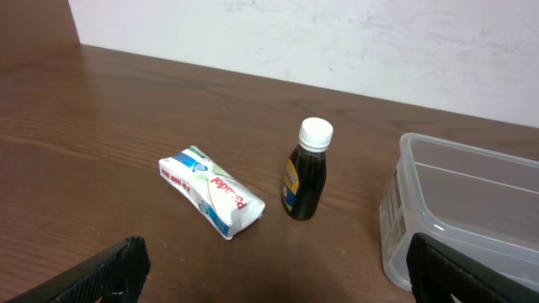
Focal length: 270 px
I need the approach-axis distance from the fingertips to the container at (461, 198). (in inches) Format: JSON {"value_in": 7.2}
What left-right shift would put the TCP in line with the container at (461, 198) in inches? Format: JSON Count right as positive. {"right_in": 8.5}
